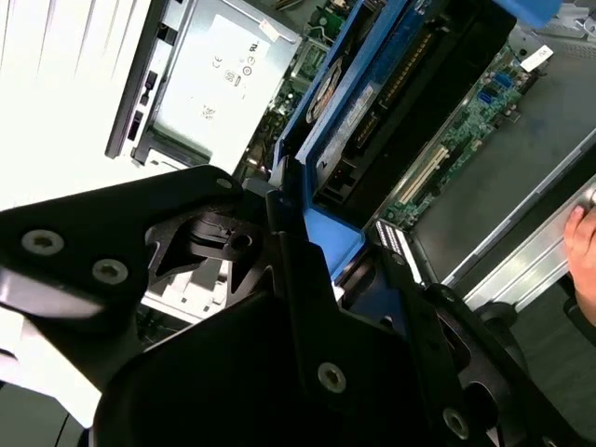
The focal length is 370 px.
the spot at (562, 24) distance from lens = 0.309m.
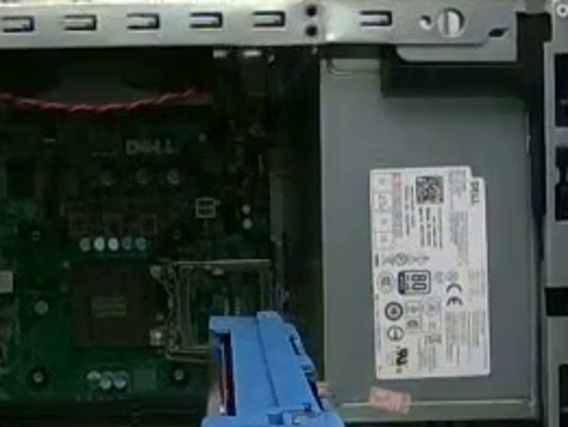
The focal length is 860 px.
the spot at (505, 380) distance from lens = 0.327m.
